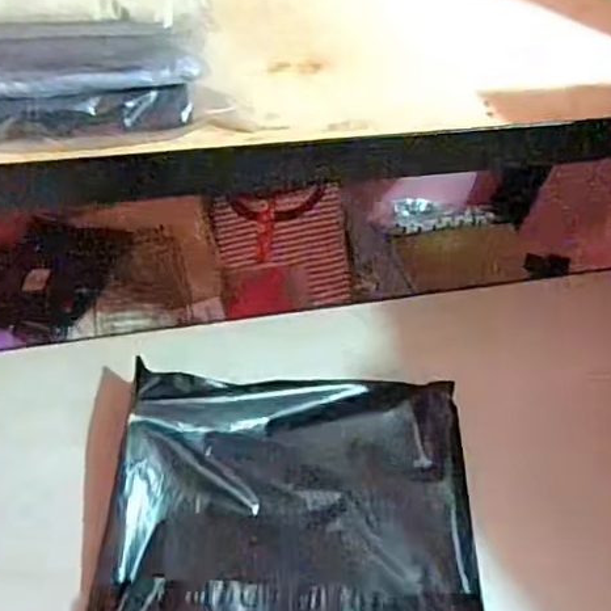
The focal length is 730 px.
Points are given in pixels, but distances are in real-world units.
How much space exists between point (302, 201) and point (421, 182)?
0.302 meters

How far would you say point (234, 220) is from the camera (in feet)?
3.646

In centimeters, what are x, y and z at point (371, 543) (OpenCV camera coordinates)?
(5.1, 18.2, 58.2)

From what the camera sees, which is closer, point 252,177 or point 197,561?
point 197,561

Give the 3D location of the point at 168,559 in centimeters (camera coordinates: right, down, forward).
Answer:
(-10.1, 18.4, 54.8)

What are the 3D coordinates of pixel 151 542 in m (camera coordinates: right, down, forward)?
(-0.115, 0.174, 0.553)

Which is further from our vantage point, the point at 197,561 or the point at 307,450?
the point at 307,450

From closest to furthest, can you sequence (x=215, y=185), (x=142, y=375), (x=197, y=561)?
(x=197, y=561), (x=142, y=375), (x=215, y=185)

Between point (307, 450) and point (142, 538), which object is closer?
point (142, 538)

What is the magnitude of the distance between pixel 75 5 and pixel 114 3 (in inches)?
1.09

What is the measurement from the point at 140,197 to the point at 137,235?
0.192 feet

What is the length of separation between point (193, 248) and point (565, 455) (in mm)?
597

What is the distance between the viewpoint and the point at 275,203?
1.105 meters

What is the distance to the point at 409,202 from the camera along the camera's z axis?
1310mm

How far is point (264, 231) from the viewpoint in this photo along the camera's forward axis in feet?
3.638

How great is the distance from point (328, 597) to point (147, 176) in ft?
2.382

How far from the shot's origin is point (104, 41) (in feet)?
1.694

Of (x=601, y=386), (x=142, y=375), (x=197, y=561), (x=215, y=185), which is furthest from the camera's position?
(x=215, y=185)

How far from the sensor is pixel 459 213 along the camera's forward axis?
132.1 cm

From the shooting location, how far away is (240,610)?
54.2cm

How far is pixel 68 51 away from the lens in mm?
520

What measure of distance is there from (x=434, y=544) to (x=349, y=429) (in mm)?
110

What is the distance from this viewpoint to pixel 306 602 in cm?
55.3
